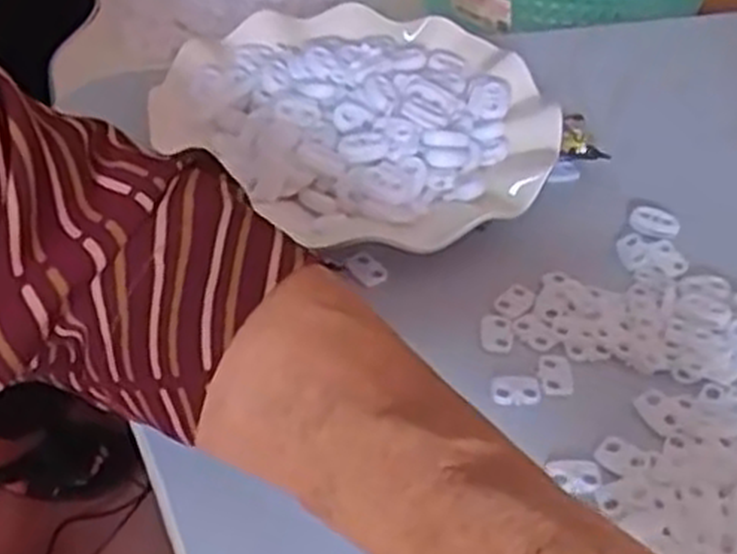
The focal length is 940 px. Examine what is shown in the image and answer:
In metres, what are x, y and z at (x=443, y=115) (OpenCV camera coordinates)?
(0.034, -0.073, 0.423)

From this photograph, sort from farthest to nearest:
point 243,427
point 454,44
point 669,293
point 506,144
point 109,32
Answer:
point 109,32 > point 454,44 > point 506,144 > point 669,293 > point 243,427

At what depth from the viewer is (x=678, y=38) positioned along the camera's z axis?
1.789 feet

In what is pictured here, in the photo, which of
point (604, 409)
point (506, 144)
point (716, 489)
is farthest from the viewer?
point (506, 144)

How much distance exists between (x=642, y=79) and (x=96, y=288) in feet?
1.32

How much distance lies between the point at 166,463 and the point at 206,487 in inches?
0.61

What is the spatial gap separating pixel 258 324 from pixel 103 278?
0.05 meters

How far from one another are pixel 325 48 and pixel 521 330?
0.601ft

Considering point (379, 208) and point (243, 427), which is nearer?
point (243, 427)

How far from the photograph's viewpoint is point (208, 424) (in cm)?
26.2

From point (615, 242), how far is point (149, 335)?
0.709ft

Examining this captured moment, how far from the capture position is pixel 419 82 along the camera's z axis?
1.445ft

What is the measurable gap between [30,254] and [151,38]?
0.45m

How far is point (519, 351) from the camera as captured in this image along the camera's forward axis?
1.170 ft

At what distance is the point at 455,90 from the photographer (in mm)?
443

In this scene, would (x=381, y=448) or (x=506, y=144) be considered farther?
(x=506, y=144)

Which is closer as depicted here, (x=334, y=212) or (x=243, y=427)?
(x=243, y=427)

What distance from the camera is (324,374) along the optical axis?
238 mm

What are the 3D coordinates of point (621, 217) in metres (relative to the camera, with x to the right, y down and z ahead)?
(0.114, -0.027, 0.419)

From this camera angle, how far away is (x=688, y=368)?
347mm

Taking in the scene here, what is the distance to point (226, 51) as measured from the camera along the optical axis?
18.27 inches

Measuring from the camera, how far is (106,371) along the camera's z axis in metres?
0.28

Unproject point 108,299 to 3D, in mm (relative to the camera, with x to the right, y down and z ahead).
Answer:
(-74, 6, 274)
